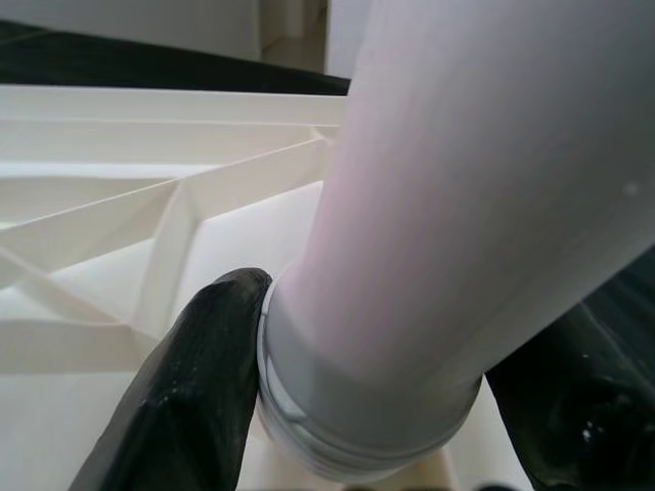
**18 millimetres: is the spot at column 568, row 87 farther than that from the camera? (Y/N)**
Y

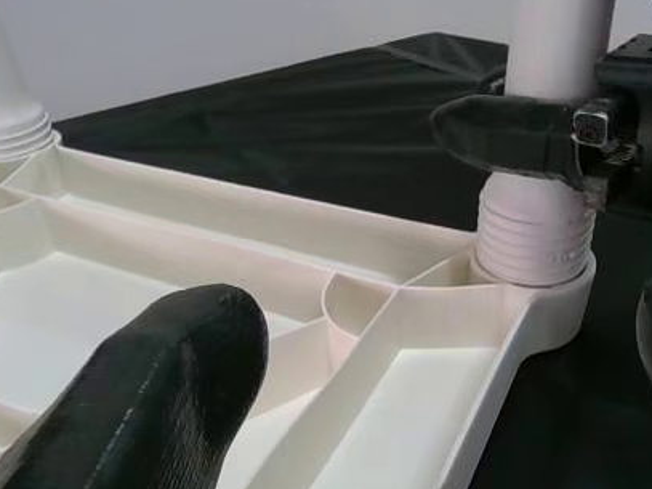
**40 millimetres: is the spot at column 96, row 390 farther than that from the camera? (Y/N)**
Y

